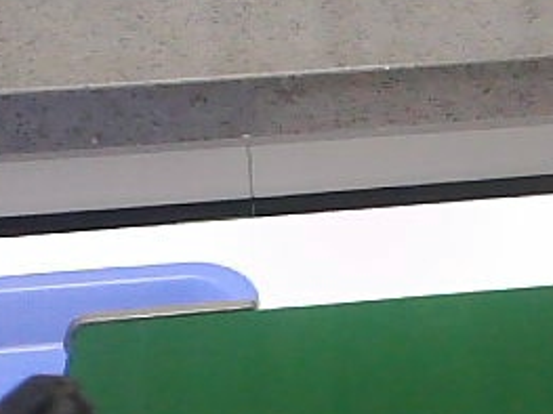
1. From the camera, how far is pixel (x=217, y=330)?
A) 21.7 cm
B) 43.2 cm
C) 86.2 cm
B
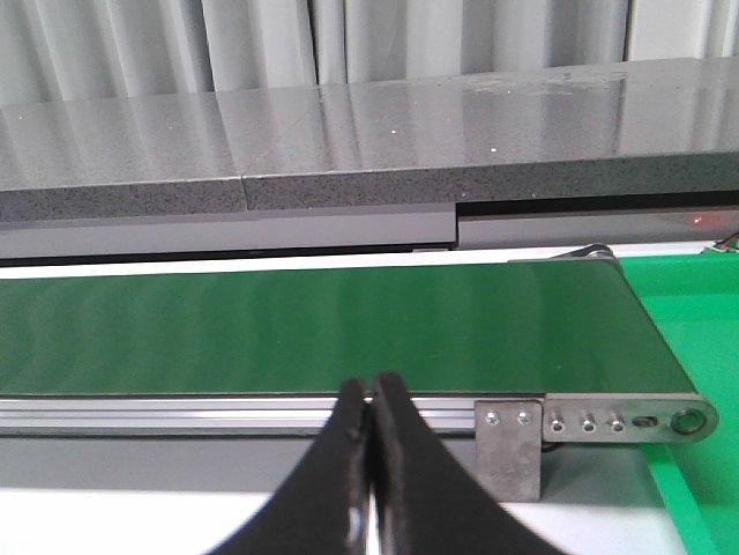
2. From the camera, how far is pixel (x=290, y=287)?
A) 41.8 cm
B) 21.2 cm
A
